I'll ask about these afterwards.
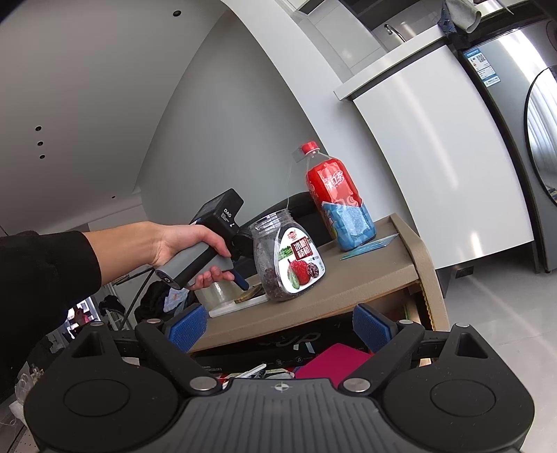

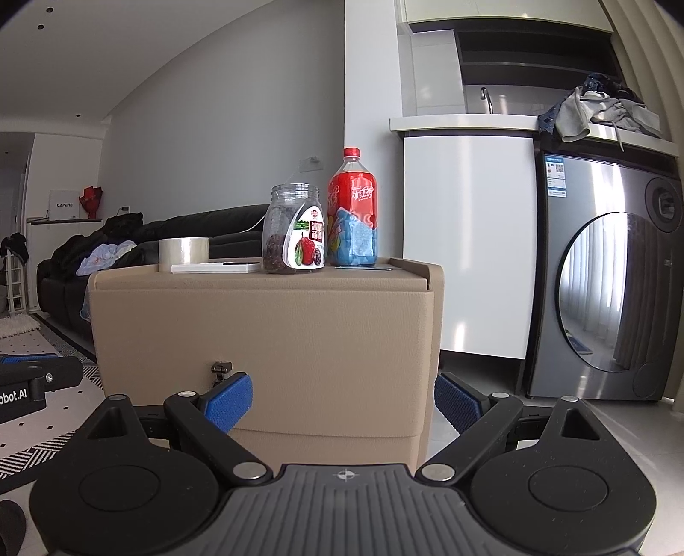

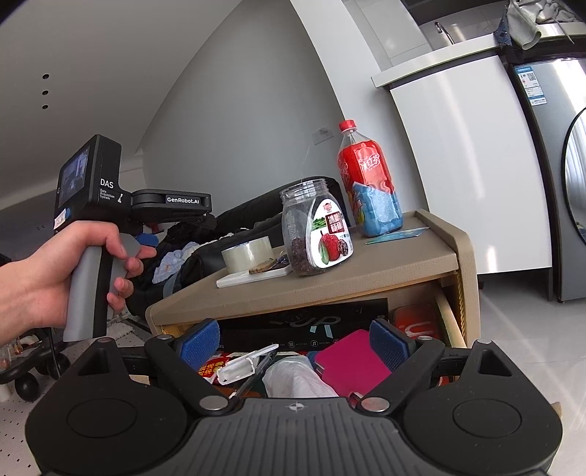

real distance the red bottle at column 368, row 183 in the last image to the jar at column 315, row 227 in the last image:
0.18 meters
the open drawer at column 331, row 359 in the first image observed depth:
0.27 meters
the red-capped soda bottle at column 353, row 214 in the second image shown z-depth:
0.52 meters
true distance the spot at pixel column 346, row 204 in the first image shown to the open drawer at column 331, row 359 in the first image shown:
0.27 meters
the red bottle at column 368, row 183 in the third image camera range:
0.43 meters
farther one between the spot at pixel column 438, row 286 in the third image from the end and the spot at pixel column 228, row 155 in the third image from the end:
The spot at pixel column 228, row 155 in the third image from the end
